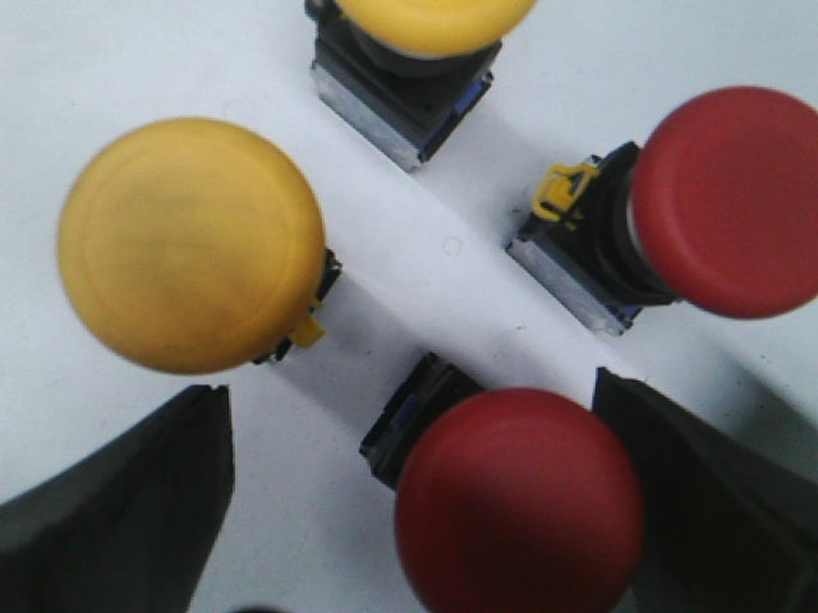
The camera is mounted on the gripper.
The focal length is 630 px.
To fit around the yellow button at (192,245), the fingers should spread 3.7 centimeters.
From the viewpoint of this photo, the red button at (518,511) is 9.4 centimeters away.
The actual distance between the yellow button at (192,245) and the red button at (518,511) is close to 6.2 centimeters.
